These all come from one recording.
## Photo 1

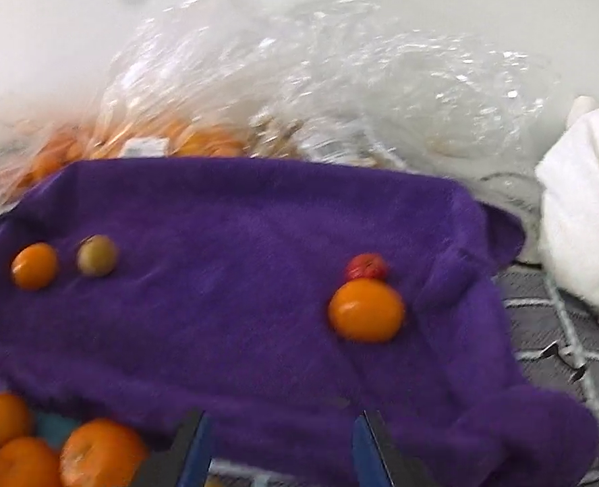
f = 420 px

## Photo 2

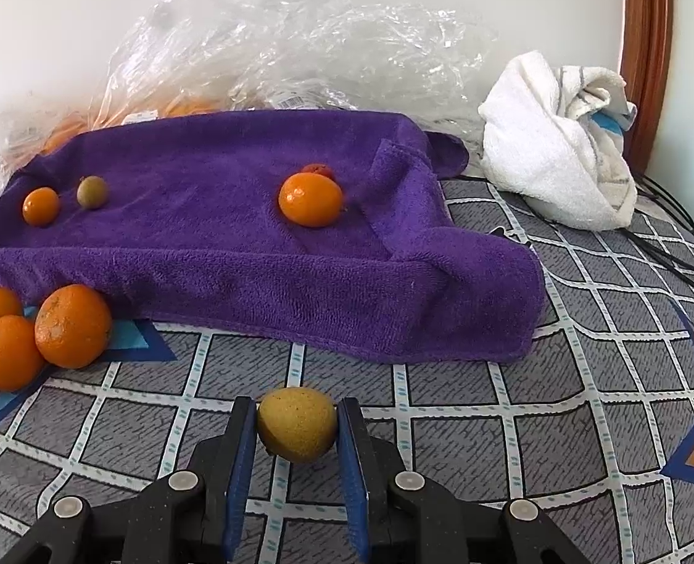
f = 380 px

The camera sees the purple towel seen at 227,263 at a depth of 5.8 in.
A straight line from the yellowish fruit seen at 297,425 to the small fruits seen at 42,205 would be 10.7 in long.
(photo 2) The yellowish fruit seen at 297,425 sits 4.0 in from the camera.
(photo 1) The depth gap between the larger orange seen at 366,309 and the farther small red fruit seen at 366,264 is 1.4 in.
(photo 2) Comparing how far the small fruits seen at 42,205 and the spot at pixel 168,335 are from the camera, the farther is the small fruits seen at 42,205.
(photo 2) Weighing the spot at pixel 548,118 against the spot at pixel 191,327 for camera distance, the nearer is the spot at pixel 191,327.
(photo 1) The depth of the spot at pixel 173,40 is 14.0 in.
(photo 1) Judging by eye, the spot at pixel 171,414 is 5.9 in from the camera.
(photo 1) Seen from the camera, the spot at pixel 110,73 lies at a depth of 14.8 in.
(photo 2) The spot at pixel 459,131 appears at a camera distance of 13.6 in.
